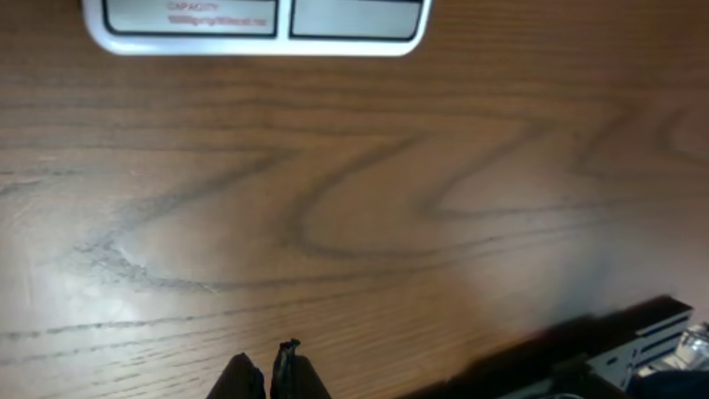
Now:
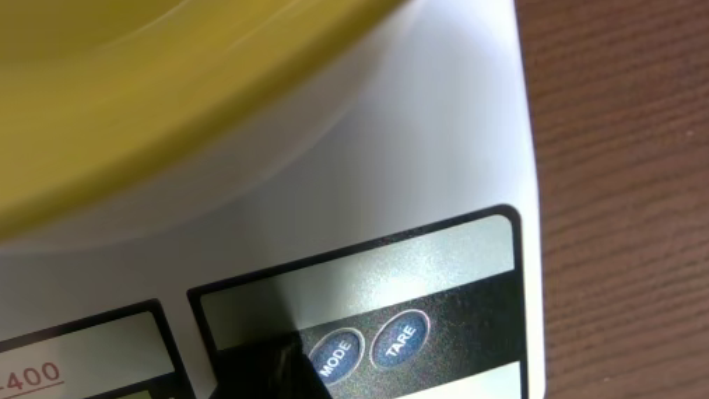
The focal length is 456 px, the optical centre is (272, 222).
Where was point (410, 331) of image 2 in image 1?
out of view
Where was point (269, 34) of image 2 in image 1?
out of view
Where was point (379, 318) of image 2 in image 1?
out of view
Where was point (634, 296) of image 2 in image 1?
[463, 16]
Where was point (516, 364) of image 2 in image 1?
[418, 5]
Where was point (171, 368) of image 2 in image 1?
out of view
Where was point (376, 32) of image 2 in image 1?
out of view
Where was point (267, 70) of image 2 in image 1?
out of view
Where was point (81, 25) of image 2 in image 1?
out of view
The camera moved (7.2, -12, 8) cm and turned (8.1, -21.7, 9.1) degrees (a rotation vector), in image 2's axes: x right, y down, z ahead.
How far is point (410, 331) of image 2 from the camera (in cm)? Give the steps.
Same point in image 1: out of view, so can't triangulate
Depth ≈ 9.6 cm
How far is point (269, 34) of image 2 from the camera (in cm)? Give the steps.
Same point in image 1: out of view, so can't triangulate
Depth ≈ 8.1 cm
